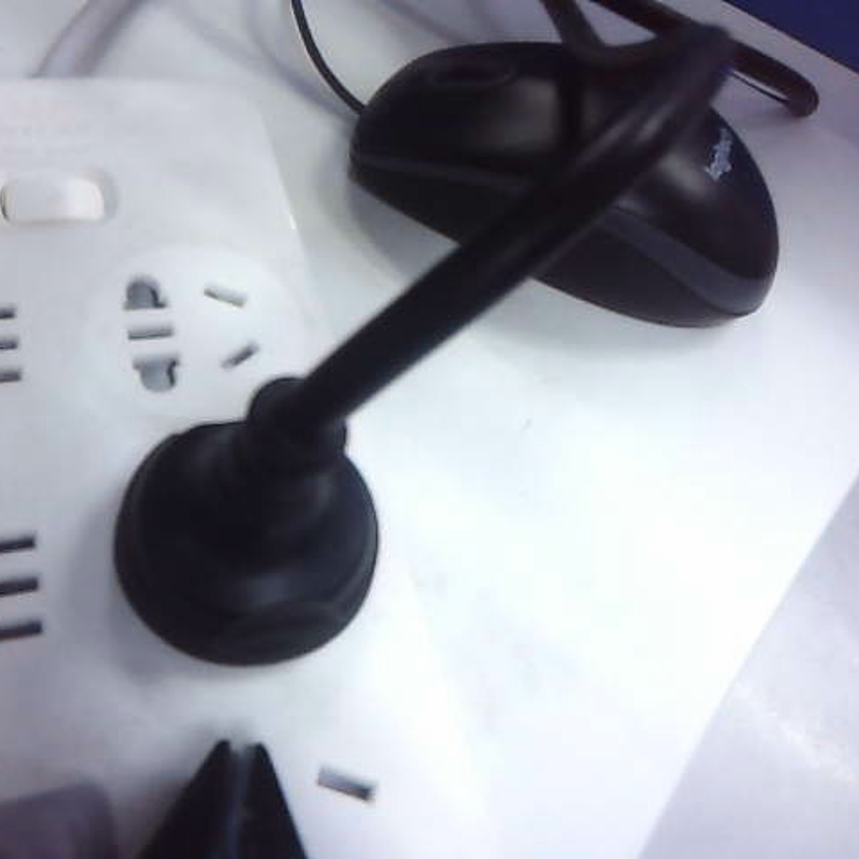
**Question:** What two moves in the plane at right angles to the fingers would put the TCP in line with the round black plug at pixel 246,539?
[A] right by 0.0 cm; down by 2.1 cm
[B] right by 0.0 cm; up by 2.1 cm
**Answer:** [B] right by 0.0 cm; up by 2.1 cm

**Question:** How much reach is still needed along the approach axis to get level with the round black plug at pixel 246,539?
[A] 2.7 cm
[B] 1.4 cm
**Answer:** [B] 1.4 cm

